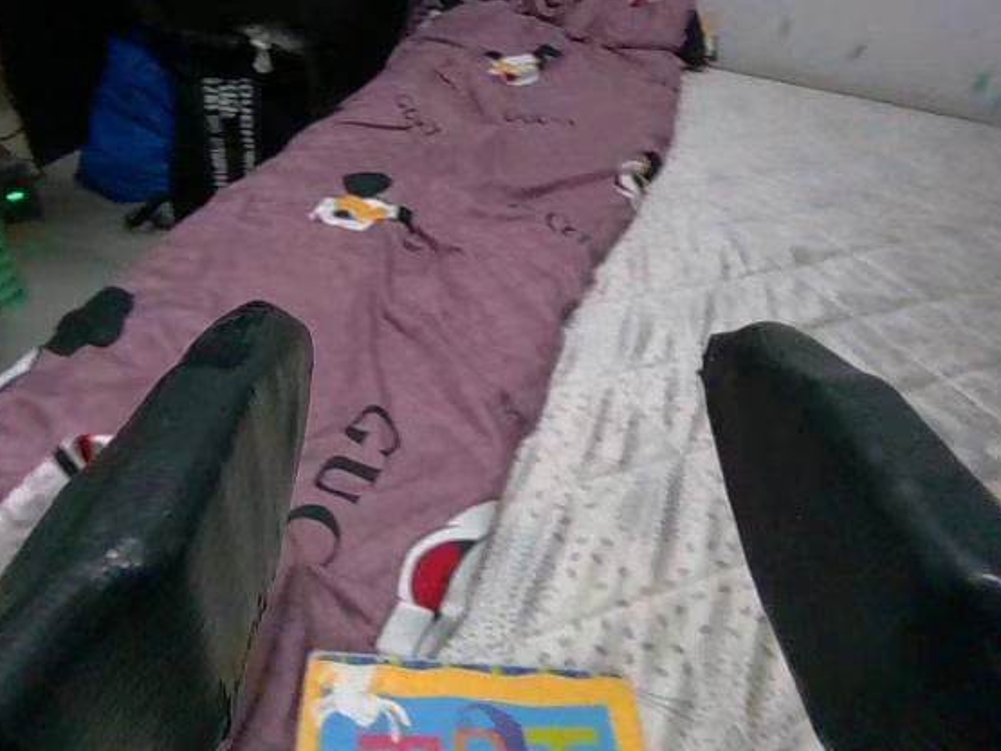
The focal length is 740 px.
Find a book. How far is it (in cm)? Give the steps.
Pixel: (468, 706)
Edge pixels: (303, 703), (635, 703)
Span in pixels = 635 - 303 = 332 px
Actual span ~ 18.6 cm
Depth = focal length * actual span / span in pixels = 740 * 18.6 / 332 = 41.5 cm
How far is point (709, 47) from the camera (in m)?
1.270
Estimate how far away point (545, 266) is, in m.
0.716
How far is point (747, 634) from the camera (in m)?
0.461
